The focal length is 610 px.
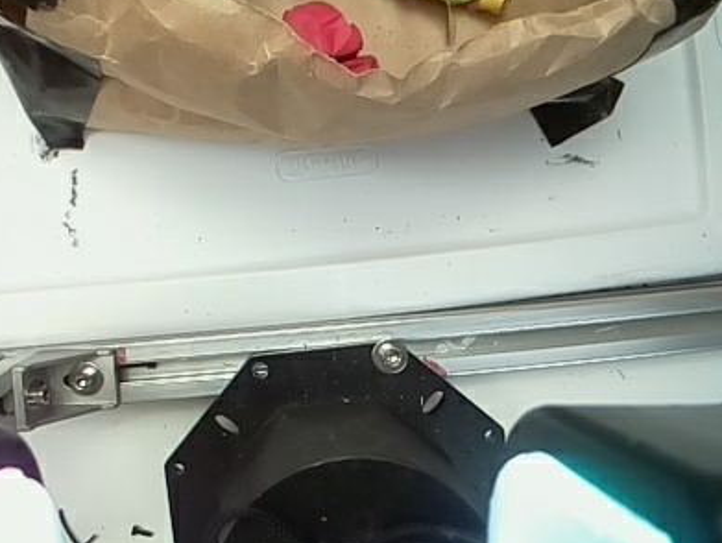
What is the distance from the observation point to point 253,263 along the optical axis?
0.276 m

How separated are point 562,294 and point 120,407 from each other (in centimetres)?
21.6

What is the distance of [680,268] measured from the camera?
318mm

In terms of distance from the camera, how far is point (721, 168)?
0.321 meters

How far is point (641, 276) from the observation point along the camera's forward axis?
31.4 cm

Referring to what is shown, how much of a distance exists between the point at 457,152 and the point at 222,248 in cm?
11.9

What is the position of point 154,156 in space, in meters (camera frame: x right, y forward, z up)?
(-0.092, 0.266, 0.052)

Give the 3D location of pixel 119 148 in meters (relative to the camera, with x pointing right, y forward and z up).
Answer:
(-0.108, 0.262, 0.056)

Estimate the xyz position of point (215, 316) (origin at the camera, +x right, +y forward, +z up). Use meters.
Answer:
(-0.065, 0.272, -0.021)

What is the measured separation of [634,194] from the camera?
1.032 feet

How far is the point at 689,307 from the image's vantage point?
323 mm

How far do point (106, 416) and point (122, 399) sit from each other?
1.2cm

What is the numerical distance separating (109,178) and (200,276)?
0.061 meters

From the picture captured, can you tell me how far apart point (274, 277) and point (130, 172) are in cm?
8.2

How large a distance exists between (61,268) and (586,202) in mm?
249

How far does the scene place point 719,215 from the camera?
0.321 meters

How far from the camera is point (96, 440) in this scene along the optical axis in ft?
0.878

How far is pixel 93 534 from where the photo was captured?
267mm
